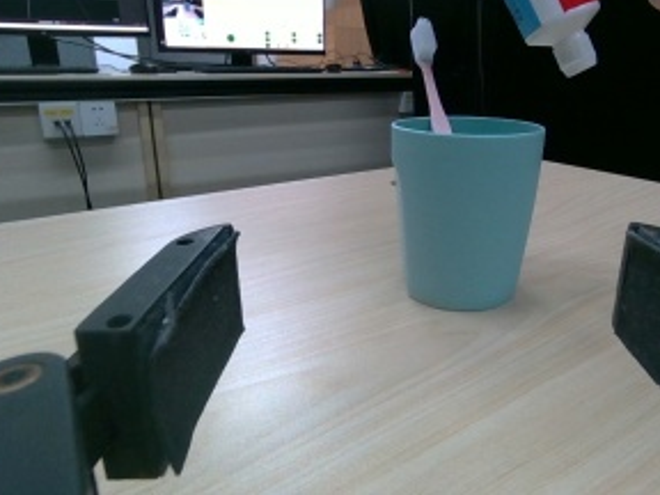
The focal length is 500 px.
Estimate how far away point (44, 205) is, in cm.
123.2
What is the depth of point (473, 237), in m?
0.265
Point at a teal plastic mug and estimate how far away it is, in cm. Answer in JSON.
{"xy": [468, 170], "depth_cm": 25.0}
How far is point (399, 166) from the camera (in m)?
0.271
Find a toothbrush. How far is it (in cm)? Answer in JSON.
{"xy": [422, 35], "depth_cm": 32.1}
